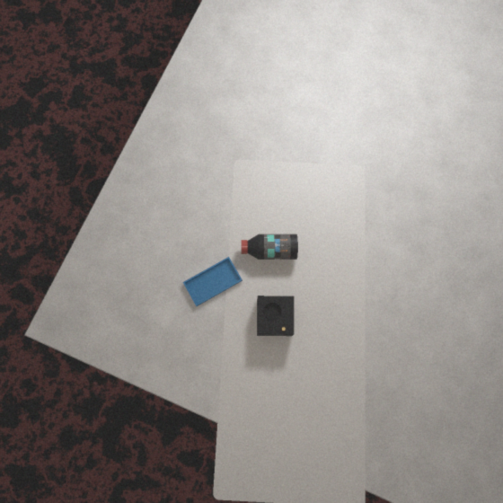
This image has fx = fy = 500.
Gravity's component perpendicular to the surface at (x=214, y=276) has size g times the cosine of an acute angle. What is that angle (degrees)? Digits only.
0
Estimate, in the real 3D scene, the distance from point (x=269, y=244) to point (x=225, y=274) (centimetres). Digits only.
11.6
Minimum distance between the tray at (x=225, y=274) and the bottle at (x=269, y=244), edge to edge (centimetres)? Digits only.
2.6
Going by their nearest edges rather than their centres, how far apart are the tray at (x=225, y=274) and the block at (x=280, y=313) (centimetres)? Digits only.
5.0
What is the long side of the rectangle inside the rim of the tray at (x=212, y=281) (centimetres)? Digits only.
10.4
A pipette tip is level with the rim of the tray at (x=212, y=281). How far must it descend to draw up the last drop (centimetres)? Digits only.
0.8
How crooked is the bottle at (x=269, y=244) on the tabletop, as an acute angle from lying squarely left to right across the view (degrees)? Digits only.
1
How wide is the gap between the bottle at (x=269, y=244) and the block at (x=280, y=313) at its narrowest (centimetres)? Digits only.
8.0
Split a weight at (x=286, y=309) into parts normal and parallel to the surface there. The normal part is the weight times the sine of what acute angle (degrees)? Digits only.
90
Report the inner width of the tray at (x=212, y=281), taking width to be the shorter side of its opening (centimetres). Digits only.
5.1
